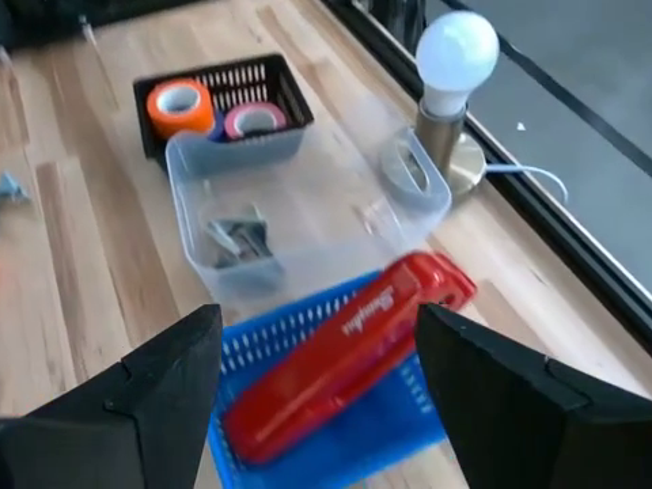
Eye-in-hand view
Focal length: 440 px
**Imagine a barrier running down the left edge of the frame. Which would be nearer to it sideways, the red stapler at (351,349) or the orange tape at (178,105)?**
the orange tape

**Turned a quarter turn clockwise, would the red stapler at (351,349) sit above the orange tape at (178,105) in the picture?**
no

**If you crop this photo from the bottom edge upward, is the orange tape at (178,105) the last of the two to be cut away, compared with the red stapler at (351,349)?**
yes

